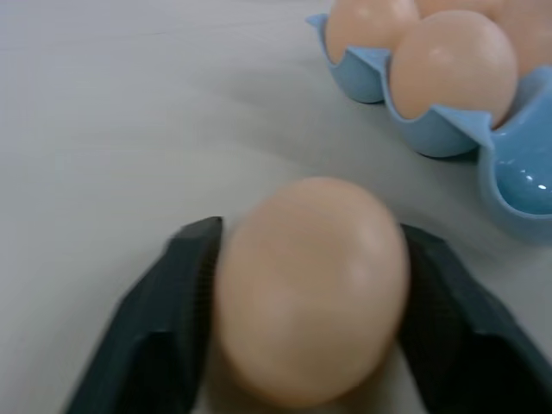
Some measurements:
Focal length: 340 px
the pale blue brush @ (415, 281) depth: not in the image
